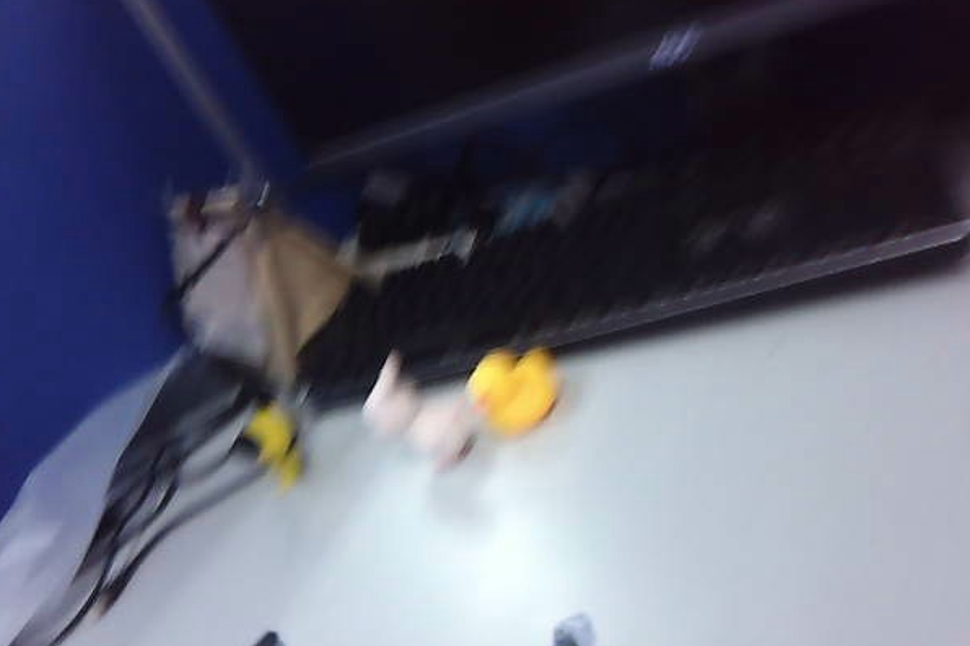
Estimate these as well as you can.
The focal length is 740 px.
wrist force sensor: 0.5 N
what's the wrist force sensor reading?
The wrist force sensor reads 0.5 N.
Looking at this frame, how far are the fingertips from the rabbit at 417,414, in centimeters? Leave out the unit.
32.7
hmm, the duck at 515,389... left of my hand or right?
right
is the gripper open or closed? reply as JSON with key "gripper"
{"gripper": "open"}
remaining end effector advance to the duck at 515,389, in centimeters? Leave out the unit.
27.8
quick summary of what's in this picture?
A blurry, tilted view of a pale tabletop with a toy duck next to a pale pink toy, and dark cables and clutter off to the left.
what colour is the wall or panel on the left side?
It's blue.
